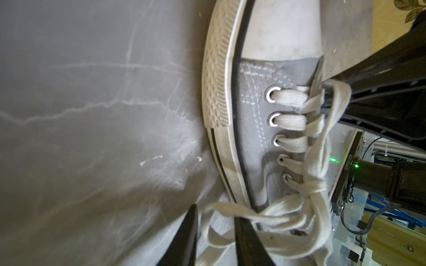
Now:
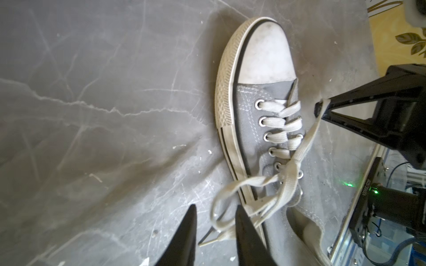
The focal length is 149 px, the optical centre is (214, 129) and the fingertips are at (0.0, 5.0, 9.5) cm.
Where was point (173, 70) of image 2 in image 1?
[127, 27]
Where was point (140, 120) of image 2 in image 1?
[67, 127]
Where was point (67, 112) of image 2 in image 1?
out of view
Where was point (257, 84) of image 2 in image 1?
[272, 60]
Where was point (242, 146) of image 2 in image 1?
[243, 156]
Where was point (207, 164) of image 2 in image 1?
[195, 176]
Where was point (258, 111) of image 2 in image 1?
[270, 105]
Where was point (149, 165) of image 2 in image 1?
[101, 199]
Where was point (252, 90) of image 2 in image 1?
[264, 72]
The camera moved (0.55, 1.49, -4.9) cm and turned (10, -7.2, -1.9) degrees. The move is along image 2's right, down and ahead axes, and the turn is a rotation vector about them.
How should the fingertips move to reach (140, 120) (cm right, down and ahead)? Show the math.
Match in image 1: (67, 127)
Lens distortion: small
With the camera's turn undone = (67, 127) rotated by (-10, 7.2, 1.9) degrees = (99, 148)
Shift in x = 99 - 140 = -41 px
Pixels from centre = 99 - 214 = -115 px
Depth = (focal length × move right - pixels from centre × move ahead) / shift = (149 × 0.55 - (-115) × (-4.9)) / (-41) = (81.95 - 563.5) / (-41) = -481.55 / (-41) = 11.7 cm
Right of the camera = (x - centre x) × depth / focal length = (140 - 214) × 11.7 / 149 = -5.8 cm
Down from the camera = (y - centre y) × depth / focal length = (120 - 129) × 11.7 / 149 = -0.7 cm
Offset = (right, down, depth) - fingertips = (-5.8, -0.7, 11.7) - (0.0, 5.0, 9.5) = (-5.8, -5.7, 2.2) cm
Would closing now pinch that exact spot? no
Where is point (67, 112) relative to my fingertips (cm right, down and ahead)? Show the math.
Match in image 1: out of view, so can't triangulate
Depth ≈ 9.5 cm
Right of the camera = (x - centre x) × depth / focal length = (67 - 214) × 9.5 / 149 = -9.4 cm
Down from the camera = (y - centre y) × depth / focal length = (112 - 129) × 9.5 / 149 = -1.1 cm
Offset = (right, down, depth) - fingertips = (-9.4, -1.1, 9.5) - (0.0, 5.0, 9.5) = (-9.4, -6.1, 0.0) cm
Would closing now pinch that exact spot? no
